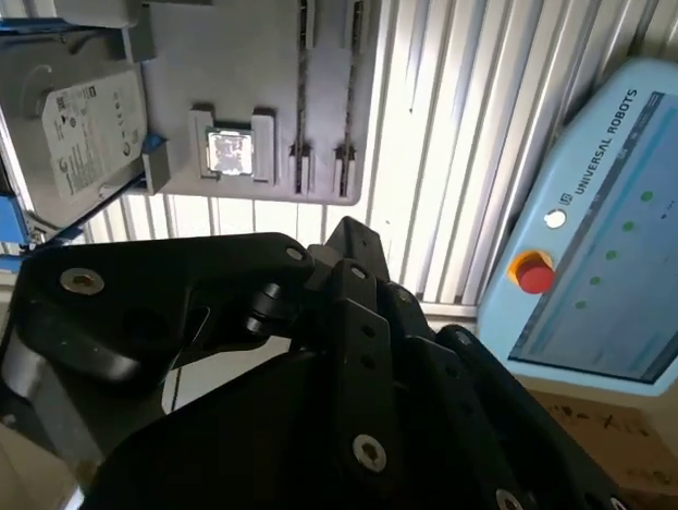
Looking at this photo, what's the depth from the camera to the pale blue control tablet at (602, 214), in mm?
348 mm
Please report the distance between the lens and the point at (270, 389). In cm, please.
7.6 cm
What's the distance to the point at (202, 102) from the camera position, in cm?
32.8 cm
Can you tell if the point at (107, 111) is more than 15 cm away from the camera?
Yes
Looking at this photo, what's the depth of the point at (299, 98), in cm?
32.5 cm
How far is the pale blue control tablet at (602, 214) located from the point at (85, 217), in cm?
38.2 cm
